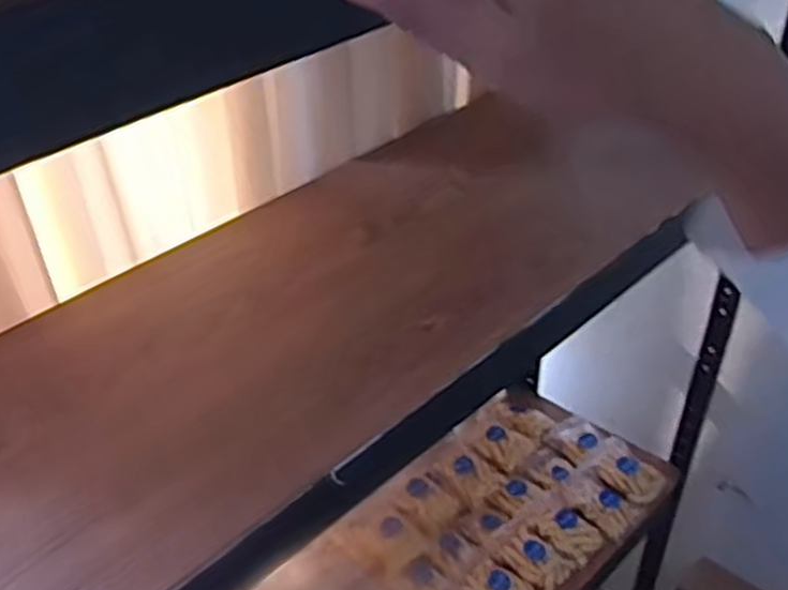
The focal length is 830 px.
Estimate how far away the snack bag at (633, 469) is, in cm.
114.2
